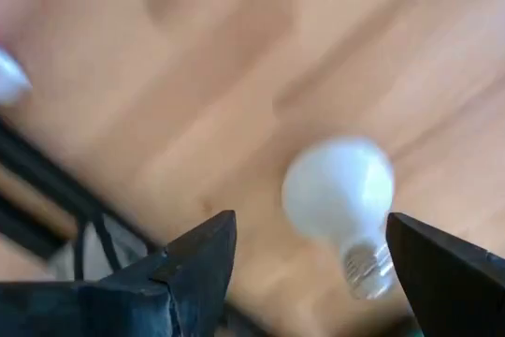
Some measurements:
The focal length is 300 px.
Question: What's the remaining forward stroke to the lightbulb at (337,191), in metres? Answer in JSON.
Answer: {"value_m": 0.131}

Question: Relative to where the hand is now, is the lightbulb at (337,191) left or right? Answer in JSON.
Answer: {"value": "right"}

